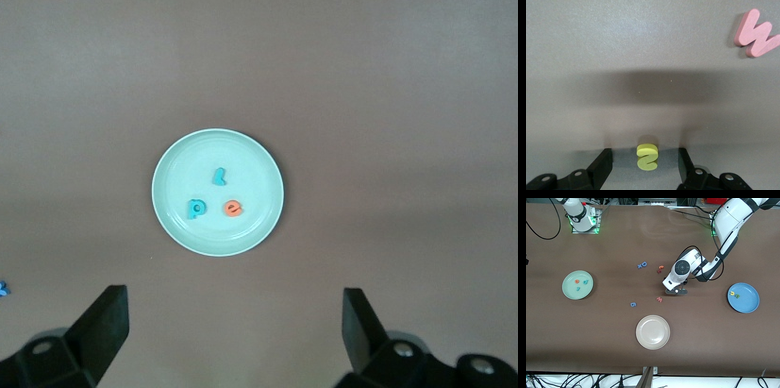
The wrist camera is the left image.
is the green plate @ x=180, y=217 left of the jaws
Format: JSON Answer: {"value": true}
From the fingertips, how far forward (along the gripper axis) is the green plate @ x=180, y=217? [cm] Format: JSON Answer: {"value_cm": 40.6}
